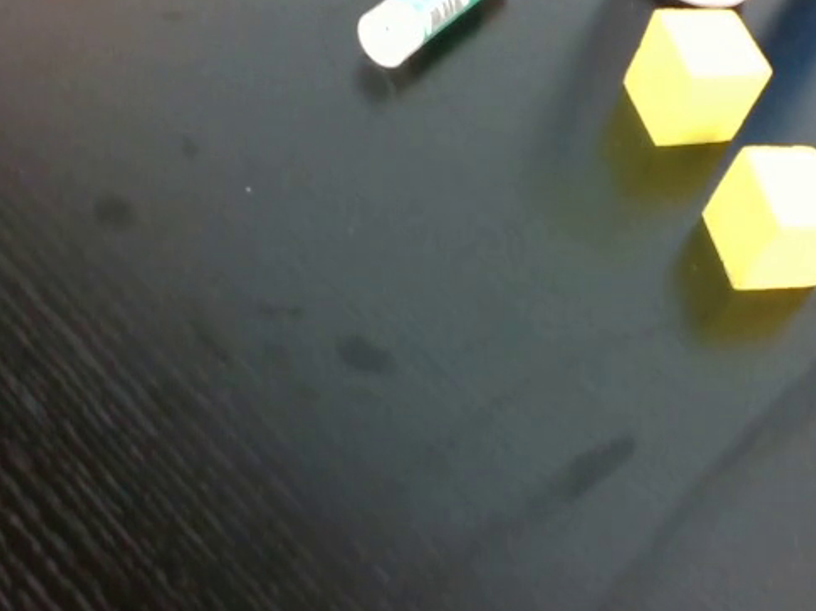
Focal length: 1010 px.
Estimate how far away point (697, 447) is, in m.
0.31
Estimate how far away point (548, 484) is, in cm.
28.5
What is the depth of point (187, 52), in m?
0.35
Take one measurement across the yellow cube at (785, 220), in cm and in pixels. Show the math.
Actual span ≈ 5.4 cm
Edges: (754, 147), (813, 284)
Apparent span = √((813 - 754)² + (284 - 147)²) = 149 px
